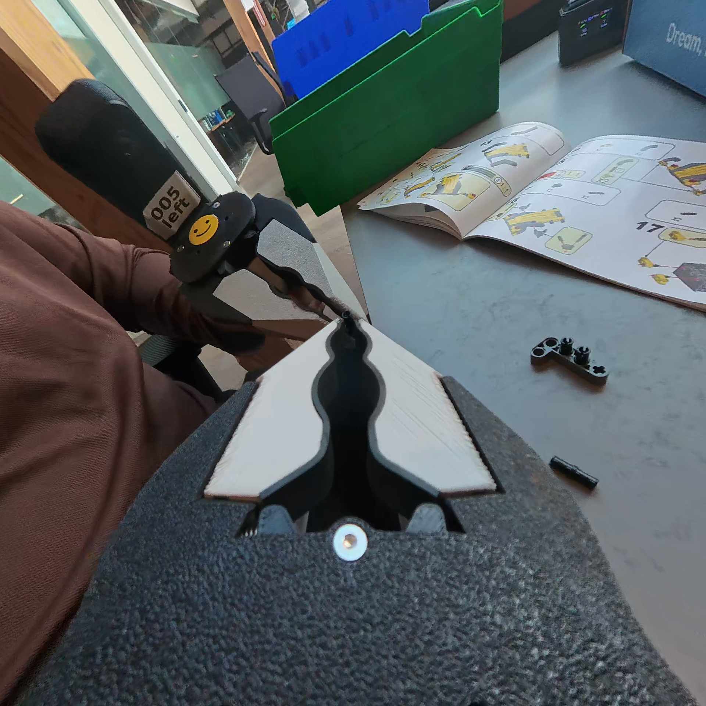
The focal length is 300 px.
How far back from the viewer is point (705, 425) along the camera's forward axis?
0.372 ft

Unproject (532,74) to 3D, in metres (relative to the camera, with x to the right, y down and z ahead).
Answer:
(0.241, -0.373, 0.397)

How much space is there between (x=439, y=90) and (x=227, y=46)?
6752mm

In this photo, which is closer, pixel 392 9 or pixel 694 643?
pixel 694 643

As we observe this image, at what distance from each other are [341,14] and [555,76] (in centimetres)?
38.6

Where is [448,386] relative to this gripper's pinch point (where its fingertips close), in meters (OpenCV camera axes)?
(0.030, 0.024, -0.060)

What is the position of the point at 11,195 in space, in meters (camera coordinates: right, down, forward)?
(-2.796, -1.289, 2.424)

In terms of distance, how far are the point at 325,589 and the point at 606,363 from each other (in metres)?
0.16

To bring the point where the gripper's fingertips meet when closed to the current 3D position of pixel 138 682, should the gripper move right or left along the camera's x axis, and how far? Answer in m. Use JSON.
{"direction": "left", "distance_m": 0.027}

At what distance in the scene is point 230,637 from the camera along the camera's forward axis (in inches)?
1.62

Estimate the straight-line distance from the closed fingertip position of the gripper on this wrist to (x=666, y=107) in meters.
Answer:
0.32

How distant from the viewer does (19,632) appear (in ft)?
0.47

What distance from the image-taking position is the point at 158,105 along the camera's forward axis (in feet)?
11.27

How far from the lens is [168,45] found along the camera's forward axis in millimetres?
4164

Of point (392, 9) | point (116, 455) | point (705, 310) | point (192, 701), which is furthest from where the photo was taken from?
point (392, 9)

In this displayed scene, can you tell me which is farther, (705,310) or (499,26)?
(499,26)

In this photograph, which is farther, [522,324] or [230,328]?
[230,328]

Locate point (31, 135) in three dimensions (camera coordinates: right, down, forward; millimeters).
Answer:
(-568, -384, 523)

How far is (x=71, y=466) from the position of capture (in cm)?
18.8

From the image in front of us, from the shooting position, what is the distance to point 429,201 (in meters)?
0.25

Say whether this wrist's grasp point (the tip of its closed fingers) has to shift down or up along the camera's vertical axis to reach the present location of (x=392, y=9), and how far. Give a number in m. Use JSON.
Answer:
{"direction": "up", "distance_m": 0.571}

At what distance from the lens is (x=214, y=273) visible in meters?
0.19

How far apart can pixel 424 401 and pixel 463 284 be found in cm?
15.4

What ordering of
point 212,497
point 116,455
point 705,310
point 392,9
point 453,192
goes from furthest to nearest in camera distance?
point 392,9 → point 453,192 → point 116,455 → point 705,310 → point 212,497

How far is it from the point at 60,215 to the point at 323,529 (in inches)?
145.94

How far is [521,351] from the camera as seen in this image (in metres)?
0.16

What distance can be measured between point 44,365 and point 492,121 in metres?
0.51
